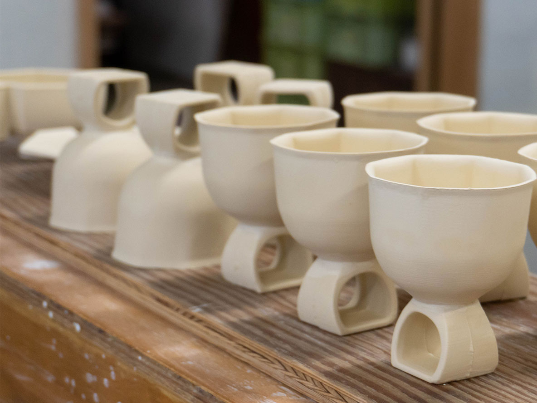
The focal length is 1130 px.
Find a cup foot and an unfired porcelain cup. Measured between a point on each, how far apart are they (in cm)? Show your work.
Cup foot: at (444, 343), depth: about 59.9 cm
Unfired porcelain cup: at (447, 253), depth: about 57.1 cm
Difference in the image plane: about 4.9 cm
Depth difference = 59.9 - 57.1 = 2.8 cm
Straight-line distance = sqrt(difference in the image plane^2 + depth difference^2) = sqrt(4.9^2 + 2.8^2) = 5.6 cm
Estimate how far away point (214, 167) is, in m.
0.71
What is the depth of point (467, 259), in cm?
57.4
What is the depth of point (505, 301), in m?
0.72
